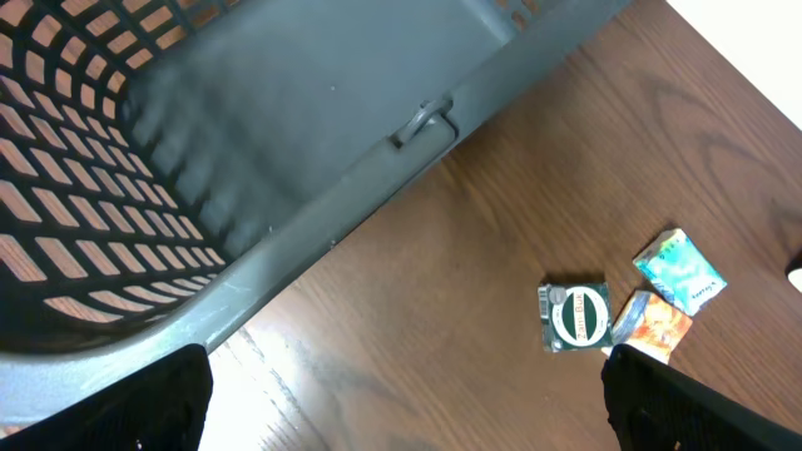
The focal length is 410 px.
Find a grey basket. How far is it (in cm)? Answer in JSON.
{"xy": [207, 145], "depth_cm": 39.0}
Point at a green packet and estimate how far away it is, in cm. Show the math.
Pixel: (574, 305)
Endpoints: (542, 319), (610, 312)
Apparent span = √((610 − 542)² + (319 − 312)²) = 68 px
Actual span ≈ 6.6 cm
Distance from the camera = focal length × actual span / apparent span = 410 × 6.6 / 68 = 39.8 cm
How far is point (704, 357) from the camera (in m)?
0.414
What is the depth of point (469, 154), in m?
0.423
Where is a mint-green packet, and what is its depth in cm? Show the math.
Pixel: (672, 263)
Endpoints: (654, 242), (706, 301)
Apparent span = √((706 − 654)² + (301 − 242)²) = 79 px
Actual span ≈ 7.4 cm
Distance from the camera = focal length × actual span / apparent span = 410 × 7.4 / 79 = 38.4 cm
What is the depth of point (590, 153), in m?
0.437
